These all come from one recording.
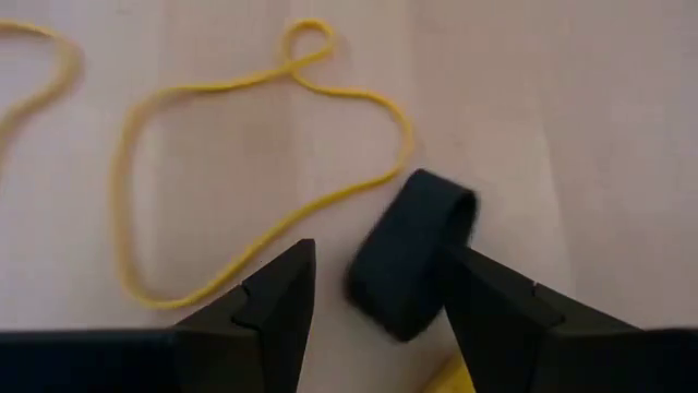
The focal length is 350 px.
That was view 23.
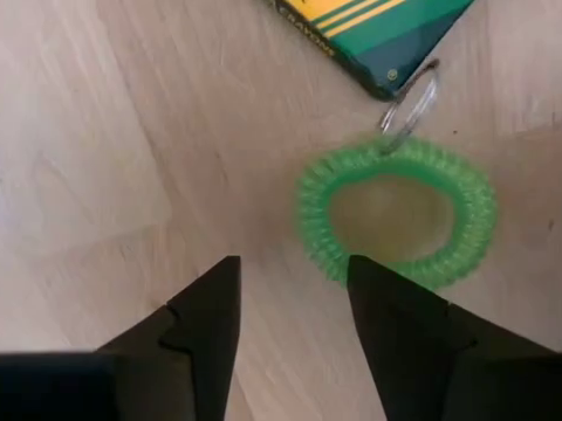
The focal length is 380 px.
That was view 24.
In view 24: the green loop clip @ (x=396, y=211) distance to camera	4 in
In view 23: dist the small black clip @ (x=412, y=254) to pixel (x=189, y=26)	5 in
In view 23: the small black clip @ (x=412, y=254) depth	4 in
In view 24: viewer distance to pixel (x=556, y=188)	5 in
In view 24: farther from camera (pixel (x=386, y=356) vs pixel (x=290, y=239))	pixel (x=290, y=239)
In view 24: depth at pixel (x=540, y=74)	4 in
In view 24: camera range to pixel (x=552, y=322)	5 in
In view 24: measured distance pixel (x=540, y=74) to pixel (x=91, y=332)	6 in
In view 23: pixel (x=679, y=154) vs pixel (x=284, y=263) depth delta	2 in
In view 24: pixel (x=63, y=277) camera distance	4 in
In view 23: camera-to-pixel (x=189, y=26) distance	5 in
